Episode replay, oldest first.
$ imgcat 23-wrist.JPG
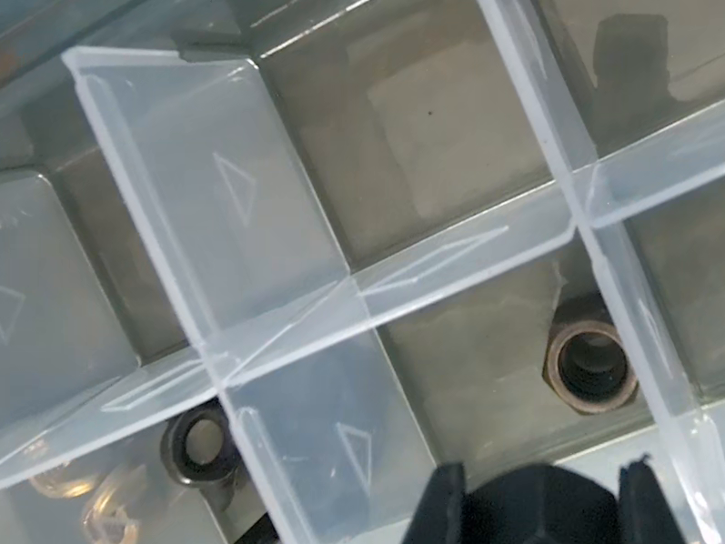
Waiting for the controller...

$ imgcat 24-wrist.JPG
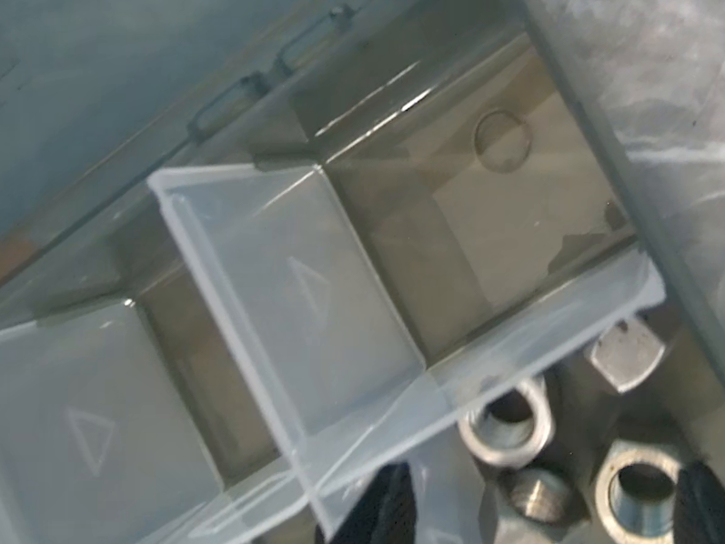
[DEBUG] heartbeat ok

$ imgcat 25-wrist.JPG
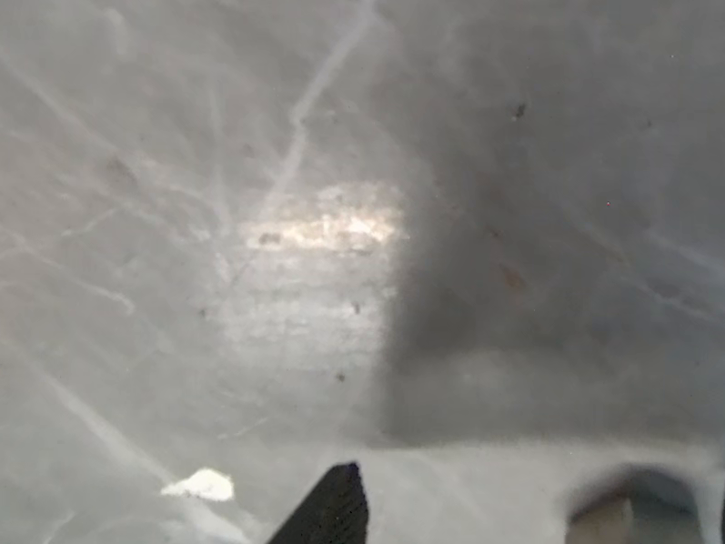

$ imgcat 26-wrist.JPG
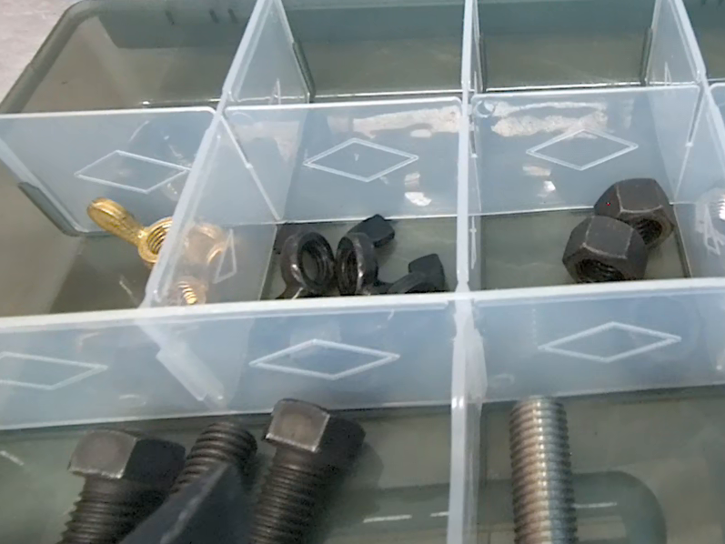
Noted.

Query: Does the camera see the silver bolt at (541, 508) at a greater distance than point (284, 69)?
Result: Nope.
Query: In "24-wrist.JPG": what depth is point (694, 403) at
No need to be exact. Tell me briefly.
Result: Roughly 14 centimeters from the viewpoint.
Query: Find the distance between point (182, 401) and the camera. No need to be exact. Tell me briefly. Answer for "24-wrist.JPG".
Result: Looks like 21 centimeters.
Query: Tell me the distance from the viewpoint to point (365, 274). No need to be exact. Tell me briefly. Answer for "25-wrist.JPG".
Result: About 10 centimeters.
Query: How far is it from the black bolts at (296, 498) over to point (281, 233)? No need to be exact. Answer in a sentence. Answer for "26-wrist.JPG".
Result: They're about 9 centimeters apart.
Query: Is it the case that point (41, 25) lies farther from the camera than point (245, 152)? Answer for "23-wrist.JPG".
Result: Yep.
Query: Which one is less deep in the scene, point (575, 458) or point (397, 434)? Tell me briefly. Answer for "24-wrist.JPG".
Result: Point (397, 434), by the look of it.
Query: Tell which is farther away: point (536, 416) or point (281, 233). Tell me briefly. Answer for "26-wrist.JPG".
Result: Probably point (281, 233).
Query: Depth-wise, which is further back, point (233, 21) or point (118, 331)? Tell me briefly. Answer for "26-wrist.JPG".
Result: point (233, 21)
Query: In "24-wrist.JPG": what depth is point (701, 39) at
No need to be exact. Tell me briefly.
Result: About 13 centimeters.
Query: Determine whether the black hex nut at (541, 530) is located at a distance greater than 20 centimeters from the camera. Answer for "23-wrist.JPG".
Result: Nope.
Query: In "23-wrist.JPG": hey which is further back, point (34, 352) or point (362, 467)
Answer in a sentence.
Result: Point (34, 352) is further.
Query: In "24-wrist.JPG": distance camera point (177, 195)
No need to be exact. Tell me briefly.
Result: About 13 centimeters.
